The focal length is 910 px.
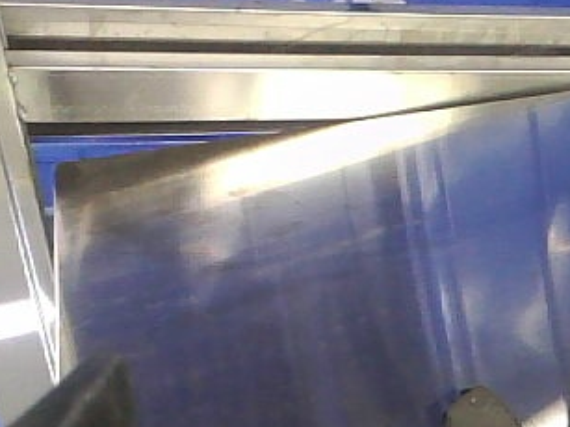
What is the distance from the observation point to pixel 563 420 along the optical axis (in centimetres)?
41.9

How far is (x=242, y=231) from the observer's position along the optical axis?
21.95 inches

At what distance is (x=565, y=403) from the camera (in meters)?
0.428

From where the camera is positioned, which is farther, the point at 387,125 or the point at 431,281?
the point at 387,125

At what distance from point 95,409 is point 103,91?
0.535 metres

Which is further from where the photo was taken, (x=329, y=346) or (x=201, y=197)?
(x=201, y=197)

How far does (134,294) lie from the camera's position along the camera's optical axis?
0.511m

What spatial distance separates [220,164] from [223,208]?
5.6cm

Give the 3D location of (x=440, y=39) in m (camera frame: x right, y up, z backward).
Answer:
(0.123, 0.137, -0.710)

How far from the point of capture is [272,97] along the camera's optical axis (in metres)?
0.654

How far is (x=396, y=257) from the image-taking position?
53.0 centimetres

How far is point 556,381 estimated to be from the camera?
44.0 centimetres

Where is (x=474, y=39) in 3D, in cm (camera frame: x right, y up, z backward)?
(15.1, 13.9, -71.8)

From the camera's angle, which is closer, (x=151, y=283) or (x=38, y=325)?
(x=151, y=283)

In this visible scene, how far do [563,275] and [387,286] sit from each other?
0.100 metres

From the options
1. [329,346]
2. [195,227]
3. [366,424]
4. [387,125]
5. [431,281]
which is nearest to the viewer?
[366,424]

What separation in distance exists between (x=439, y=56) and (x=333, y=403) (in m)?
0.346

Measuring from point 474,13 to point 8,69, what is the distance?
0.350 metres

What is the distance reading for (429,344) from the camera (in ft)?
1.531

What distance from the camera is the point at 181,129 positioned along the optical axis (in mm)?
661

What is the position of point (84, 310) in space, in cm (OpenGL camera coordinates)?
(-10.6, -5.2, -50.1)

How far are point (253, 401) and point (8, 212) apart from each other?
27.4 centimetres

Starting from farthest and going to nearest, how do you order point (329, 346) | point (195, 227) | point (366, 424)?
point (195, 227) → point (329, 346) → point (366, 424)
